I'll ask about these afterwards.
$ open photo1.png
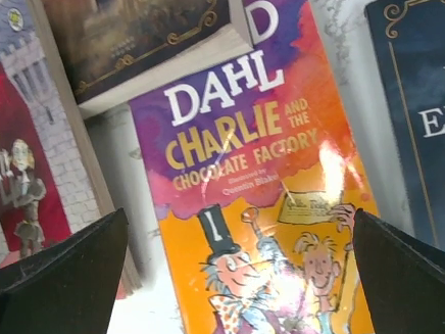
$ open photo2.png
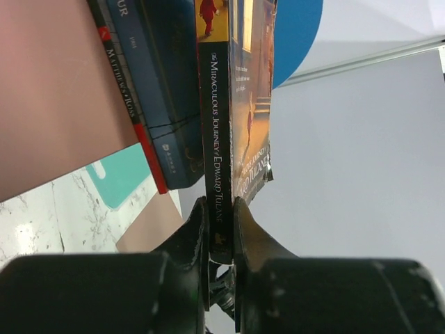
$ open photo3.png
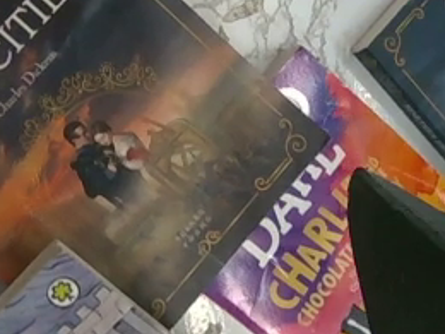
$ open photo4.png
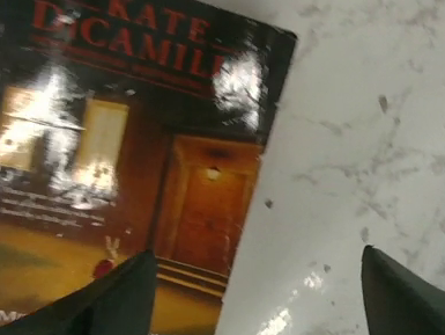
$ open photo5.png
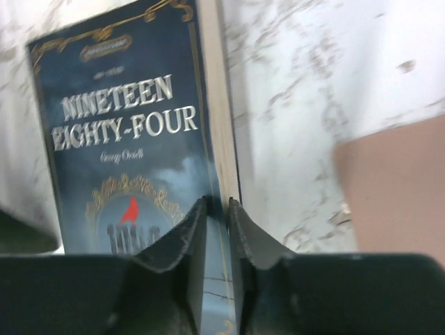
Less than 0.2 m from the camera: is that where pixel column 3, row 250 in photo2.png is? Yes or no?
no

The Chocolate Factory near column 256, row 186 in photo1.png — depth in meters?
0.227

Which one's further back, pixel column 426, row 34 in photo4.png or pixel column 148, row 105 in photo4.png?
pixel column 426, row 34 in photo4.png

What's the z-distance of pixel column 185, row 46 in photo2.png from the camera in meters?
0.194

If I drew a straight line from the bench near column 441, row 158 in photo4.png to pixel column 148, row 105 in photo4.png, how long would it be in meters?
0.202

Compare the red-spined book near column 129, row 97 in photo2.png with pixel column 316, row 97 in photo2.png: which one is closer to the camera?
red-spined book near column 129, row 97 in photo2.png

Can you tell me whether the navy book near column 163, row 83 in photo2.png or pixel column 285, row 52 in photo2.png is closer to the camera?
navy book near column 163, row 83 in photo2.png

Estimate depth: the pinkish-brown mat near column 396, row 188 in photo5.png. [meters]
0.136

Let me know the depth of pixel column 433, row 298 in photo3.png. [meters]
0.107

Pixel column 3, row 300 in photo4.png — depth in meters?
0.221

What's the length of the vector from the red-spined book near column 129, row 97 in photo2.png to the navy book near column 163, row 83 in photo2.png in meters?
0.022

